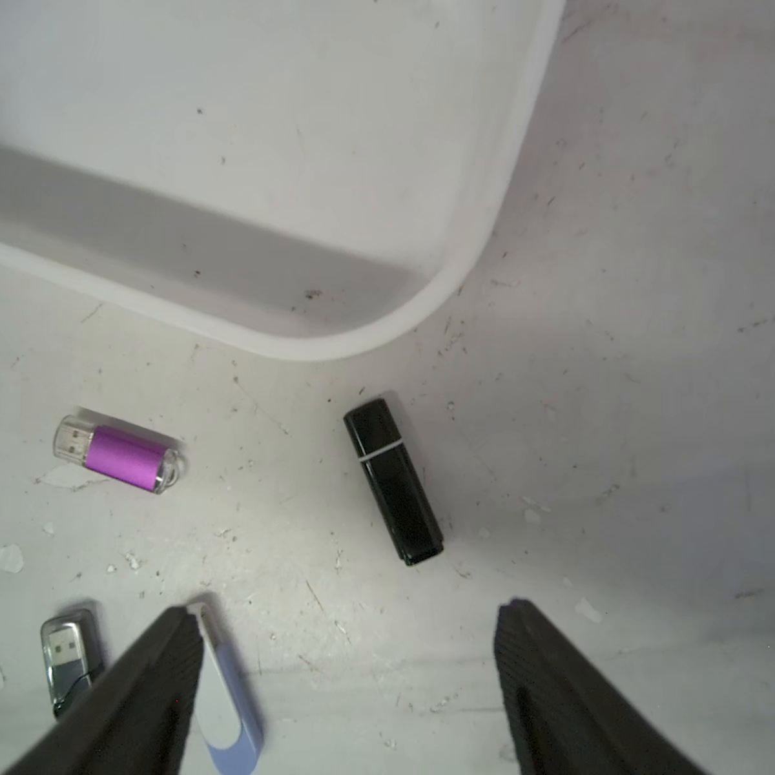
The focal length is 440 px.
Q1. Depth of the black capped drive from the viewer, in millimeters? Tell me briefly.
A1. 162 mm, roughly.

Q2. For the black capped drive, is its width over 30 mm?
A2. no

